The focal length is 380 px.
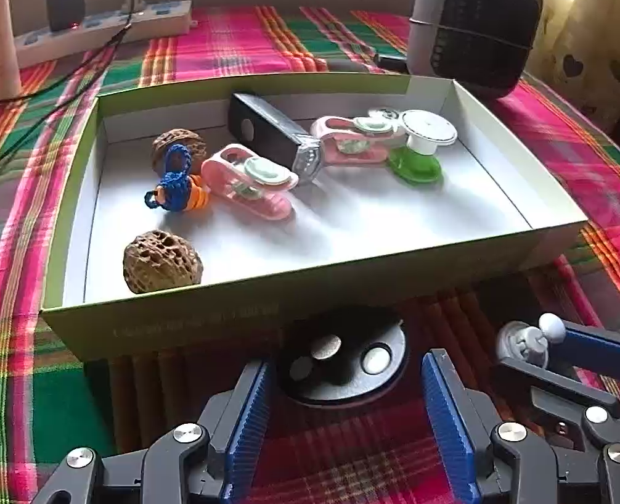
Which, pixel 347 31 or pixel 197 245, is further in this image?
pixel 347 31

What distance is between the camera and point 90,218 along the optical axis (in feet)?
0.54

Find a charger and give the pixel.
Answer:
[66,0]

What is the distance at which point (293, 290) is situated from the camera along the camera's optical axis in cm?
12.6

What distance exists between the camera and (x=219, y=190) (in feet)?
0.61

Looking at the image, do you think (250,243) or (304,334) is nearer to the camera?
(304,334)

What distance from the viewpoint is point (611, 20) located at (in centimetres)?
47.1

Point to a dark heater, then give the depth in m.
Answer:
(471, 22), 0.254 m

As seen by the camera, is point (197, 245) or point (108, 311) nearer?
point (108, 311)

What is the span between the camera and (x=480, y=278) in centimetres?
16.3

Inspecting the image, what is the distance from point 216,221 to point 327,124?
3.34 inches

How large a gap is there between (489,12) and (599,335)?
27.1 cm

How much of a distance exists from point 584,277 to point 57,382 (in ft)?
0.88

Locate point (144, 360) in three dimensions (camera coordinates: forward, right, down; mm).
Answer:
(129, -63, 40)

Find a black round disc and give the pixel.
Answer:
(344,358)

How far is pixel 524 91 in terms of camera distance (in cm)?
36.9

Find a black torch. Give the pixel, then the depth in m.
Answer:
(274, 139), 0.187 m

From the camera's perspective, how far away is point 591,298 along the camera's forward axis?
171 millimetres

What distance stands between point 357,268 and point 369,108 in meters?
0.16

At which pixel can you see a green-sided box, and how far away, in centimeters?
(286, 303), 13.0 centimeters

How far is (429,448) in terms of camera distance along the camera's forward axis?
11.8cm

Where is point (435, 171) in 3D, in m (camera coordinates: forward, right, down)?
(0.212, 0.073, -0.048)
